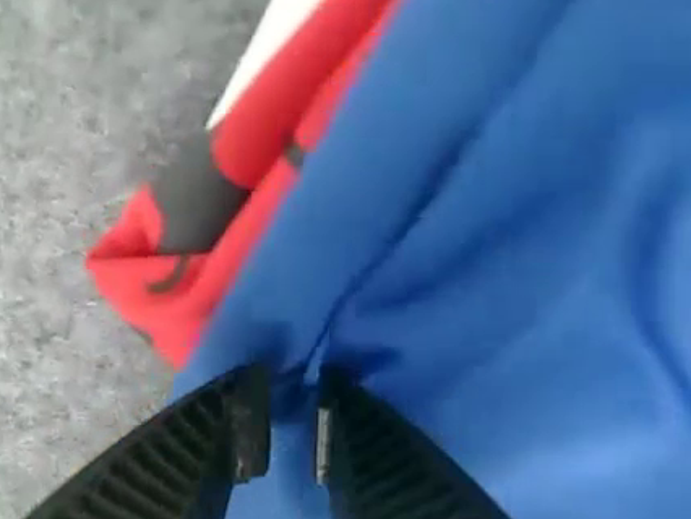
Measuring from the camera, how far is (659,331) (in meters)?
0.14

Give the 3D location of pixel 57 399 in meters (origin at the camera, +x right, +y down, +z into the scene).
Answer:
(-0.063, 0.031, 0.158)

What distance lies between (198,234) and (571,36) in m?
0.07

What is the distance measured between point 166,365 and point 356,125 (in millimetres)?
68

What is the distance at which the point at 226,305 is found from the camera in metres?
0.13

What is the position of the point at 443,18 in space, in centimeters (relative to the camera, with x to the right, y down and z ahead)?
(1.5, -3.8, 11.7)

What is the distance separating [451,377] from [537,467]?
0.03 meters

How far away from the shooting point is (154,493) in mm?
95

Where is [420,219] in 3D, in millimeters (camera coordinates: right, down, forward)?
(13, -7, 127)

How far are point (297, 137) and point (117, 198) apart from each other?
0.04m

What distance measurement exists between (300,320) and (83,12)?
0.211ft

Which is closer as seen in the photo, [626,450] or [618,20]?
[618,20]

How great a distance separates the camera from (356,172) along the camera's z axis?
0.411ft

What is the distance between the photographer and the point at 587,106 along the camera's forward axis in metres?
0.12

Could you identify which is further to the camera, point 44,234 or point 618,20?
point 44,234

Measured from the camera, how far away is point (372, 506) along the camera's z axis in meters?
0.10

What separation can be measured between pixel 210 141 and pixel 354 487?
6.4cm

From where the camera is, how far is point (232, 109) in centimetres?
12.5

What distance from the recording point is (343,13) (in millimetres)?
119

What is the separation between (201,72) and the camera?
127 mm

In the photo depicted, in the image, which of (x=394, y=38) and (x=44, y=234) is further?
(x=44, y=234)
